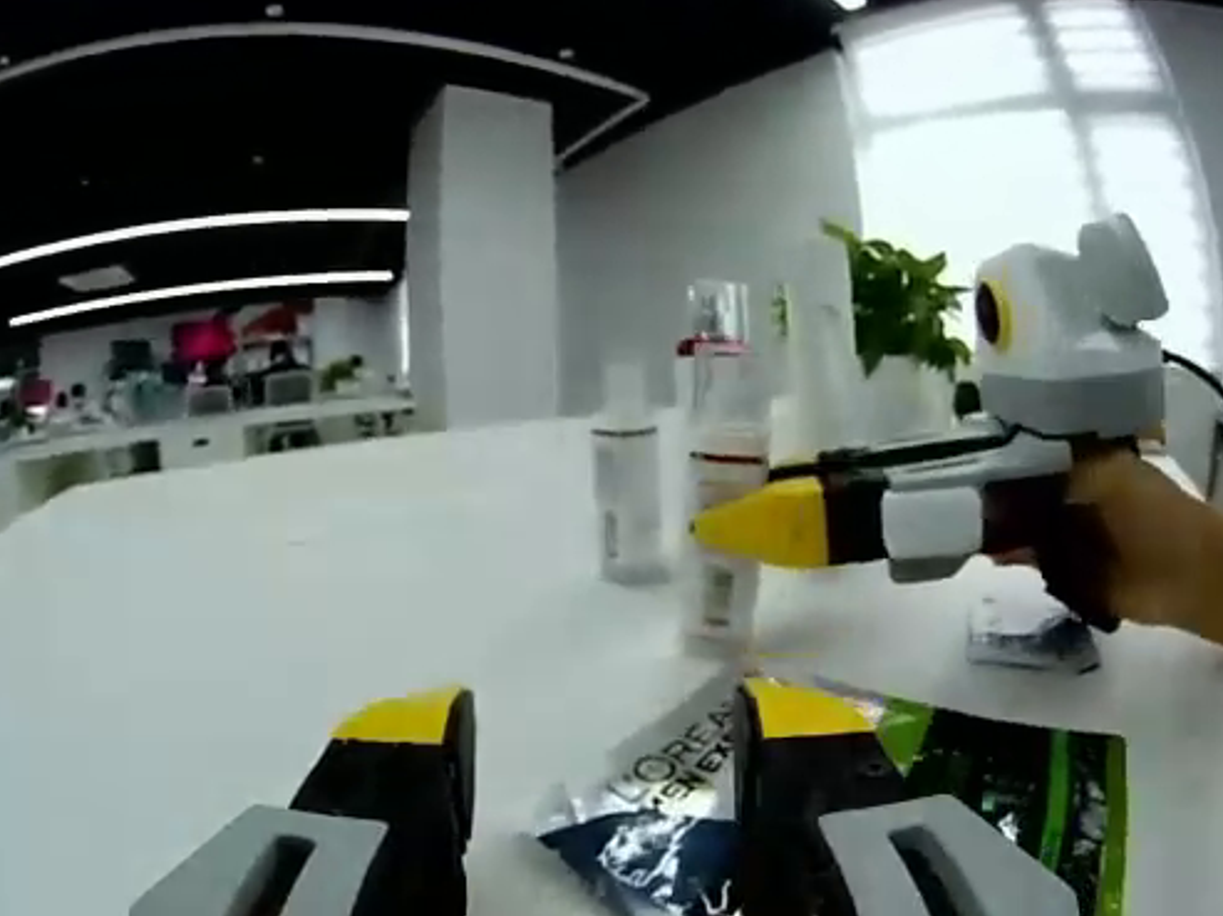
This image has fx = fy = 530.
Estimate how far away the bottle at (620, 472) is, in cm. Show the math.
True span ≈ 3.3 cm
Edges: (597, 474), (659, 471)
Span in the image = √((659 − 597)² + (474 − 471)²) = 62 px
Distance from the camera = focal length × true span ÷ span in the image = 530 × 3.3 ÷ 62 = 28.2 cm
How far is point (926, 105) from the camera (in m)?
1.609
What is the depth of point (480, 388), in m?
2.777
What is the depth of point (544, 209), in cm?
280.8
